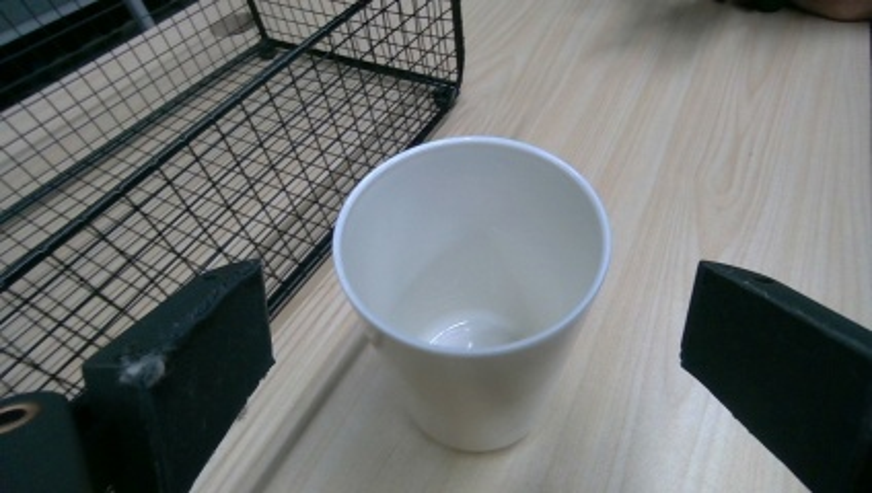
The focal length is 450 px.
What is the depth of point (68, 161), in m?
0.325
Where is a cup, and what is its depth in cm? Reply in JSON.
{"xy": [474, 286], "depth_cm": 19.5}
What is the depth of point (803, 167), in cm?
25.6
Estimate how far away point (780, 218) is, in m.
0.235
